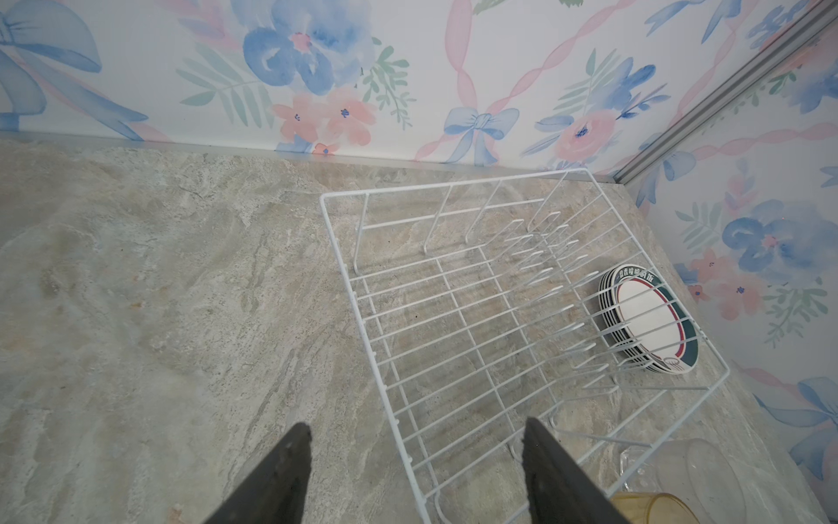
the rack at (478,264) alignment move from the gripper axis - 11 cm to the right; 12 cm down
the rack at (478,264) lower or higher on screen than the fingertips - higher
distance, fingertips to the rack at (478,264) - 39 cm
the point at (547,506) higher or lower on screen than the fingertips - lower
